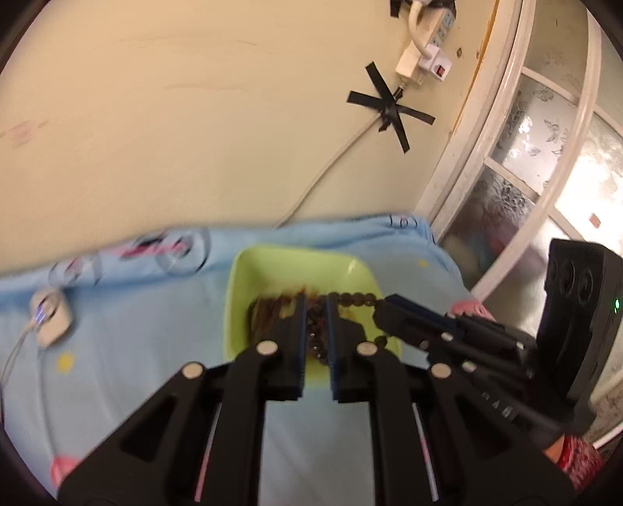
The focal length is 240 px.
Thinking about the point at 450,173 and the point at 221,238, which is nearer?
the point at 221,238

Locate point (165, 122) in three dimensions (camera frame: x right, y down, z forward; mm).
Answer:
(-153, -129, 187)

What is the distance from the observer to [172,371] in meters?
0.19

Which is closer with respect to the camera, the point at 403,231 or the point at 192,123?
the point at 192,123

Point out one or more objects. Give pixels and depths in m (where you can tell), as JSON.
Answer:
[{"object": "window", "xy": [545, 156]}, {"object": "lime-green square dish", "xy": [273, 269], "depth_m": 0.310}, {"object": "white mouse", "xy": [51, 317]}, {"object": "light blue cloth", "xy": [136, 331], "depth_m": 0.201}, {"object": "cream wall", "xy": [195, 117], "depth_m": 0.203}, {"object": "dark brown bead bracelet", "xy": [356, 300]}]

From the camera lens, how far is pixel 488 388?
74mm

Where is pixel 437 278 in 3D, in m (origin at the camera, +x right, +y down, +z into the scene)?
(0.245, 0.062, 0.433)

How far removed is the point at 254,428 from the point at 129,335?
241mm

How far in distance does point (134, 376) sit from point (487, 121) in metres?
0.77

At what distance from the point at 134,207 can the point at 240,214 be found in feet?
0.48

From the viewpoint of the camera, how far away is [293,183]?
339mm

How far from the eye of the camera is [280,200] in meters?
0.34

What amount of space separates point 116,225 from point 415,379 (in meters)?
0.32

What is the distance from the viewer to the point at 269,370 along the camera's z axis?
7.5 cm

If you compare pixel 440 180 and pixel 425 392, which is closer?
pixel 425 392

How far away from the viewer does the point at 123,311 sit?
0.21 meters

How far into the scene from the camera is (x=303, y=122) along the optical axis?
0.28 meters

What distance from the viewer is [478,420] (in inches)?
1.72
